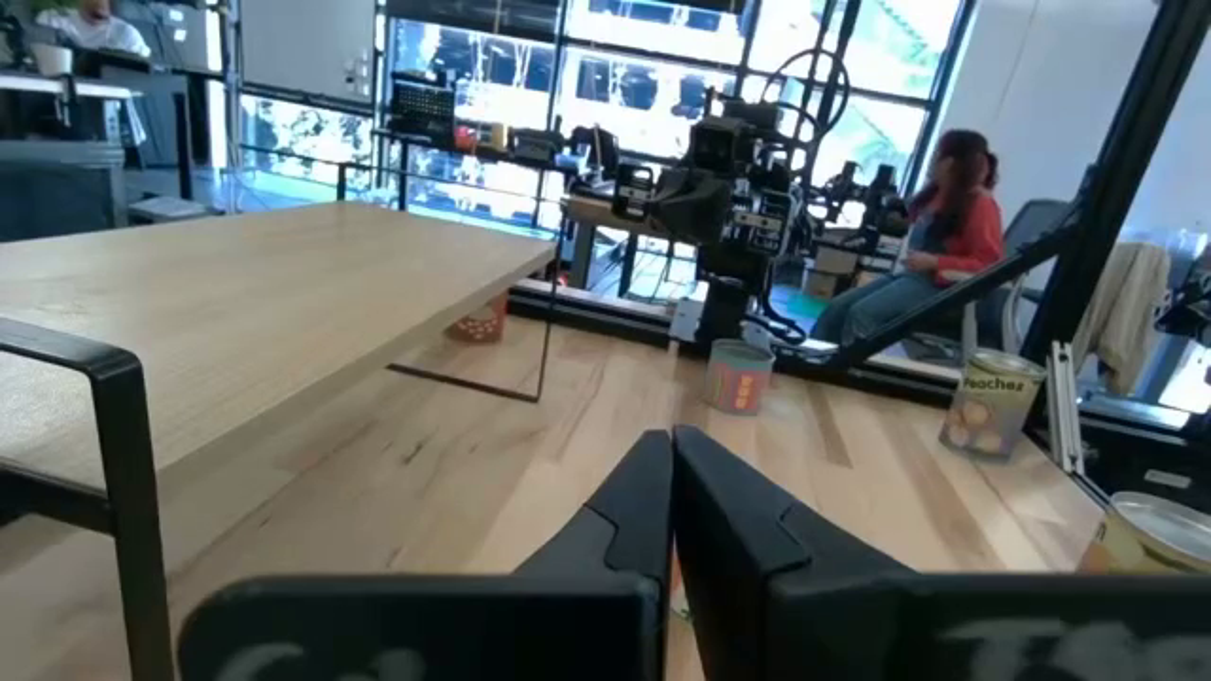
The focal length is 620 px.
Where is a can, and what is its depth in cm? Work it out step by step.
Location: (1003, 379)
Edge pixels: (975, 452), (1011, 357)
Size in the image = √((1011 − 975)² + (452 − 357)²) = 102 px
Real size ≈ 10.0 cm
Distance from the camera = focal length × real size / size in the image = 620 × 10.0 / 102 = 60.8 cm
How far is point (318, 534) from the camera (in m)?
0.350
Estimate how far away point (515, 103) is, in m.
3.904
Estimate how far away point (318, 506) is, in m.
0.373
